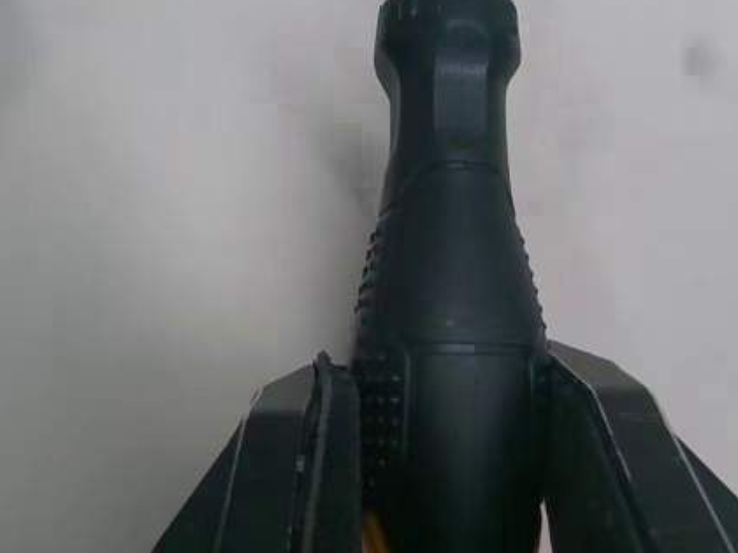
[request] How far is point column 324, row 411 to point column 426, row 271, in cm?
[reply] 2.2 centimetres
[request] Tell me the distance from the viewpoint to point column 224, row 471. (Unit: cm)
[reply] 6.5 centimetres
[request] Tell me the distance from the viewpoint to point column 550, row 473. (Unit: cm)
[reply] 8.0 centimetres
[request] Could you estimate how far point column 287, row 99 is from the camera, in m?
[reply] 0.125 metres
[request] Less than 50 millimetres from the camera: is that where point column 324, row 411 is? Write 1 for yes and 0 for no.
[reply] 0
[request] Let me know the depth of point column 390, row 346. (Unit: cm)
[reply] 8.2 centimetres
